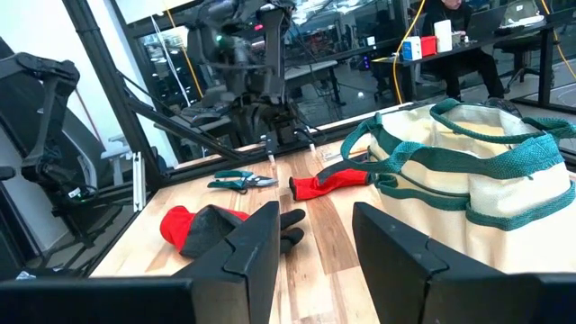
[request] closer one? the point at 393,126 / the point at 472,43
[1] the point at 393,126
[2] the point at 472,43
[reply] 1
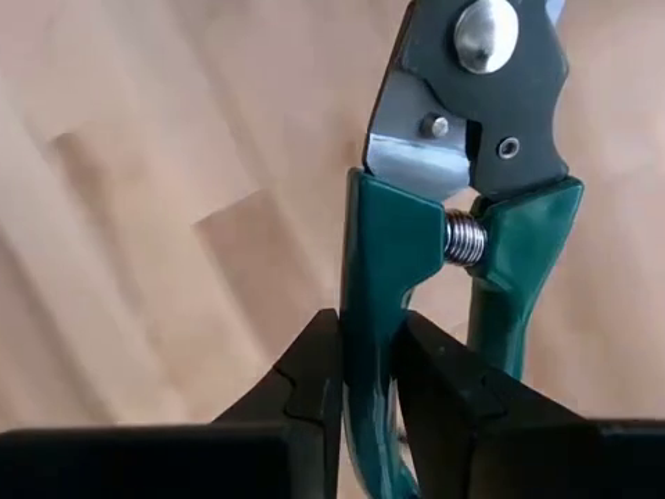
[request] closer one? the point at 53,129 / the point at 491,72
[1] the point at 491,72
[2] the point at 53,129
[reply] 1
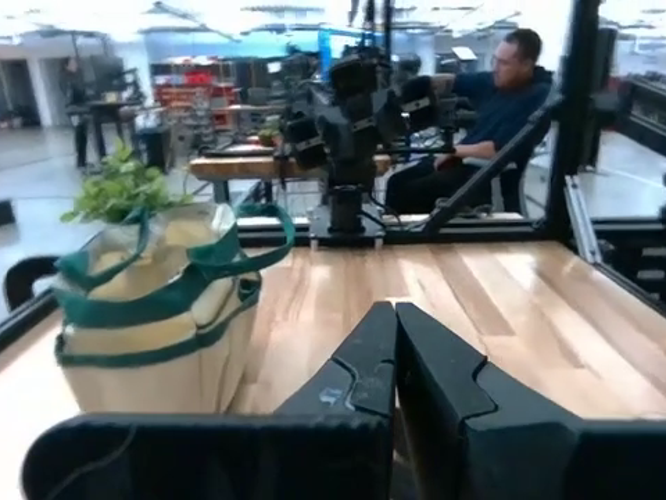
[request] closer one? the point at 232,309 / the point at 45,147
[1] the point at 232,309
[2] the point at 45,147
[reply] 1
